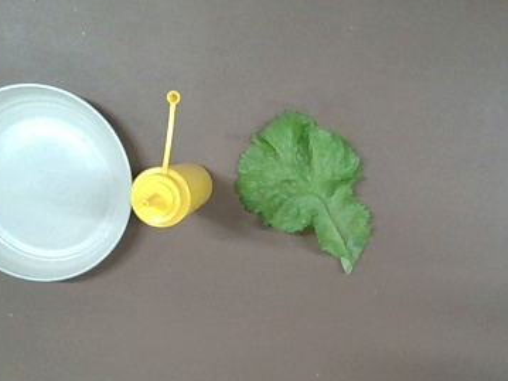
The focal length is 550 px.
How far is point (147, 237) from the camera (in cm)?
58.0
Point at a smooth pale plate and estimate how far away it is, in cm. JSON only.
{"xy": [36, 172], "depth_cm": 56.6}
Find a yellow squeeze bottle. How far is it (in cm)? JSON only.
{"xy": [167, 193], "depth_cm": 41.7}
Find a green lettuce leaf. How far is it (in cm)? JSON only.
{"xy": [299, 170], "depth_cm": 54.8}
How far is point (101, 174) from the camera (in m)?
0.561
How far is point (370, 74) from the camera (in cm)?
54.0
